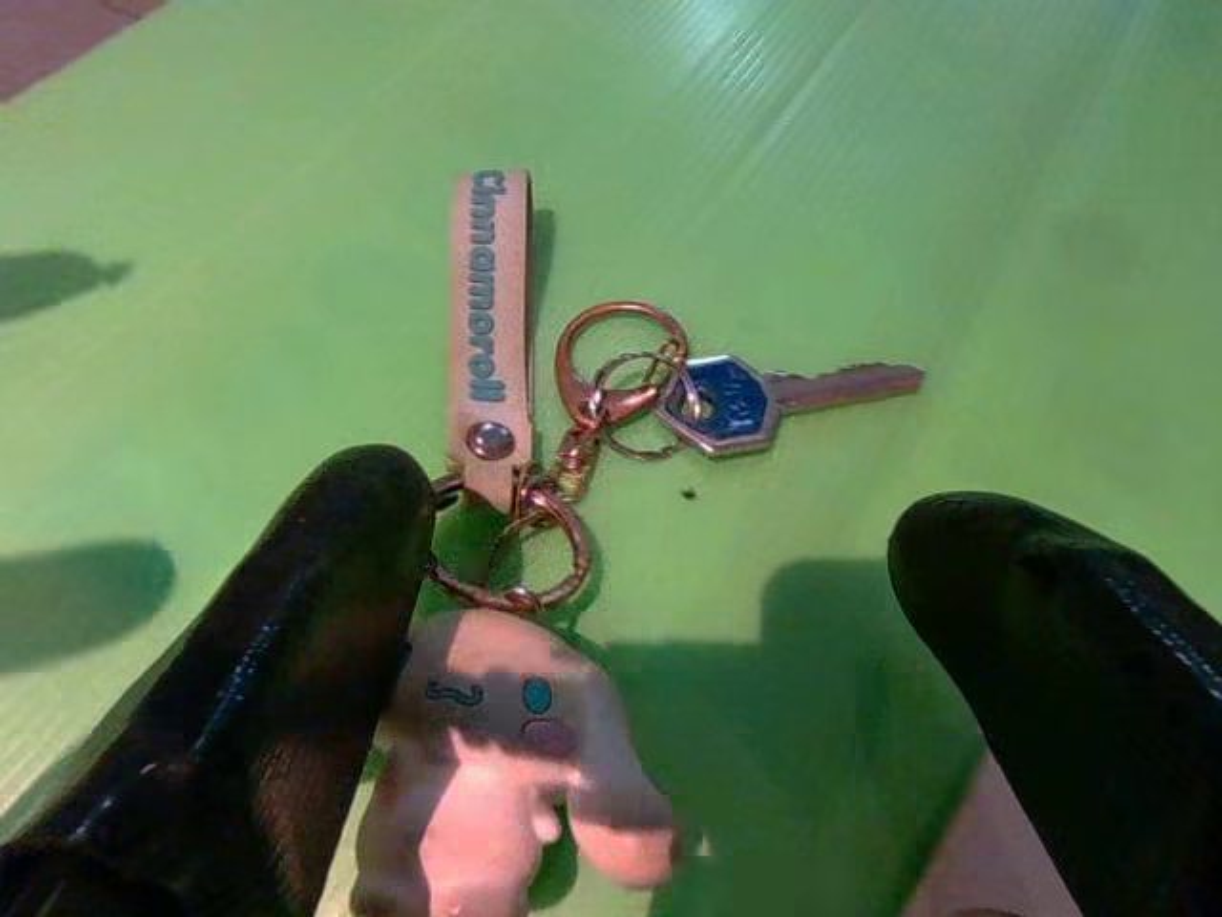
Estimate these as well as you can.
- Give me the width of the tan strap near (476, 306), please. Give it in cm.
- 1.3 centimetres
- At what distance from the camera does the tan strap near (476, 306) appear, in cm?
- 13.2 centimetres
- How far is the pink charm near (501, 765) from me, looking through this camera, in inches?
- 3.5 inches
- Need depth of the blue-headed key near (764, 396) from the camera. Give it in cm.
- 12.8 centimetres
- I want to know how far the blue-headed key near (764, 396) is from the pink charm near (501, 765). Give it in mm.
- 71 millimetres
